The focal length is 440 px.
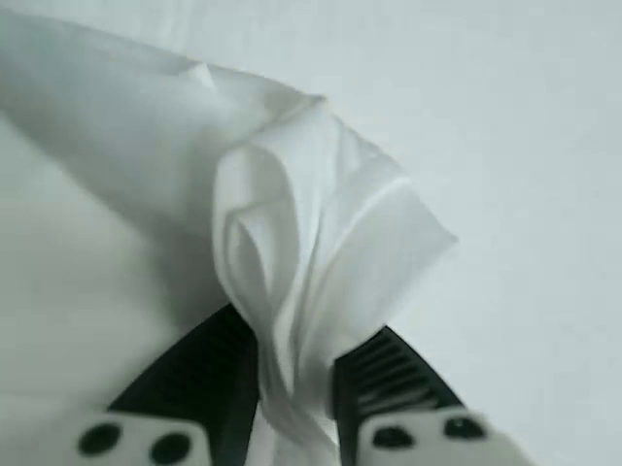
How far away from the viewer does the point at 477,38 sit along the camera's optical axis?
0.159 meters

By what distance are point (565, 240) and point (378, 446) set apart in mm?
124

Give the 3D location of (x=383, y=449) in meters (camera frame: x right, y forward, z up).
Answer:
(0.014, 0.078, -0.039)

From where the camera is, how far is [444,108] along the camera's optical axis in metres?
0.154

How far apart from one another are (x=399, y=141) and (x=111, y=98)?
9.2 centimetres

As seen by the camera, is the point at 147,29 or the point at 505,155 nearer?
the point at 147,29

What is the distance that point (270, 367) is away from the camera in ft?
0.413

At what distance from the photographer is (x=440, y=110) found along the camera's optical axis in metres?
0.154

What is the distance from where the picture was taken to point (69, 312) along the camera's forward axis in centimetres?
12.3

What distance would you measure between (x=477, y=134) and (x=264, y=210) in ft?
0.269

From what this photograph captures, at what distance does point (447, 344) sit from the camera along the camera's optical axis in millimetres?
151

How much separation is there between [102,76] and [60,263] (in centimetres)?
5.6

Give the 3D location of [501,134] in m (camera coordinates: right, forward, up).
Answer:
(0.070, 0.160, 0.033)

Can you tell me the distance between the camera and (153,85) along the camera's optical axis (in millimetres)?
133

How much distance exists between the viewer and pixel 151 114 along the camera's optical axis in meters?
0.132

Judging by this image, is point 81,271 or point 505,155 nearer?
point 81,271

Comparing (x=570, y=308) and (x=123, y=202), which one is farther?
(x=570, y=308)

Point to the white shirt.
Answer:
[321,223]
